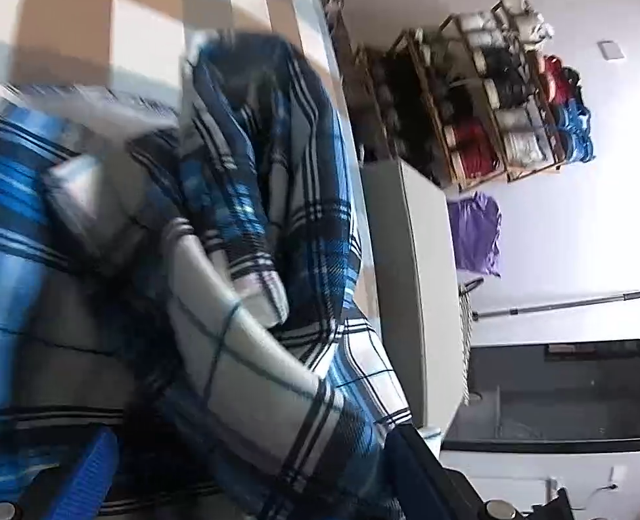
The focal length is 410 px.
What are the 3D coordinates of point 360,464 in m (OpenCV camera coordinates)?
(0.013, 0.055, 0.101)

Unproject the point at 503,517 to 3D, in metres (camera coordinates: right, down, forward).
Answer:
(0.042, 0.051, 0.067)

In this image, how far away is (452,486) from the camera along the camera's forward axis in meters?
0.080

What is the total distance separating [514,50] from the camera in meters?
1.285

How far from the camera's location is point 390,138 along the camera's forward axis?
1.587 metres

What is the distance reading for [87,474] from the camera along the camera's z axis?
72 millimetres

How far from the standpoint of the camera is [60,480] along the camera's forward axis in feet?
0.207

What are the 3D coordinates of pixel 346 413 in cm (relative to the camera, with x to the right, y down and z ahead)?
(0.8, 4.1, 10.3)

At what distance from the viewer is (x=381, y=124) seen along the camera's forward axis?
1577 millimetres

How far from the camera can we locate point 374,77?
1.594m

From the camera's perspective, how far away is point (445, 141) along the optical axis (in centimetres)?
146.9

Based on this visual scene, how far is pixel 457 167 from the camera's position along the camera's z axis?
4.810 ft
